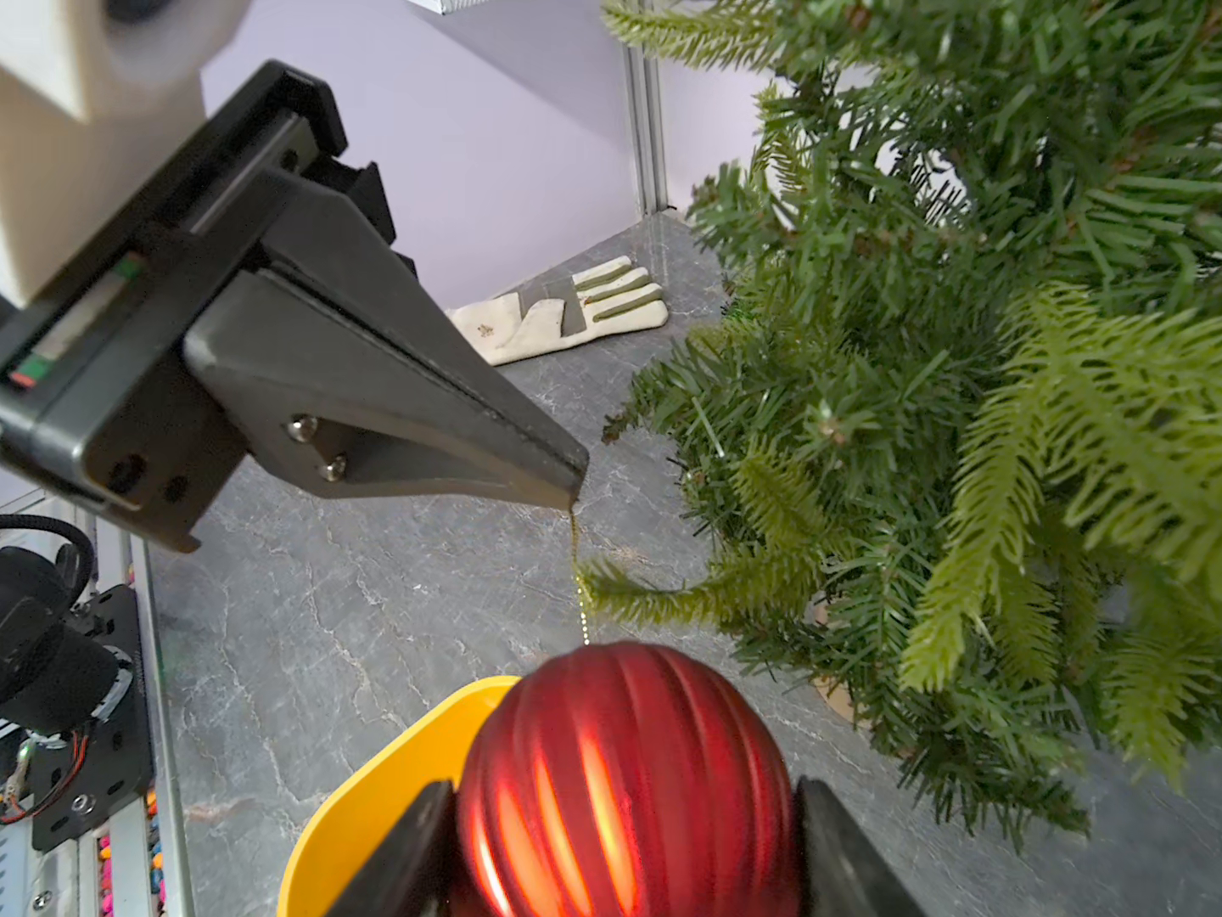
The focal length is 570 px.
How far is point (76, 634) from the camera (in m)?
0.411
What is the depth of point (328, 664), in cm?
43.7
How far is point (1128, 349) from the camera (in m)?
0.123
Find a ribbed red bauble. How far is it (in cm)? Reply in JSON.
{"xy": [625, 893], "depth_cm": 6.7}
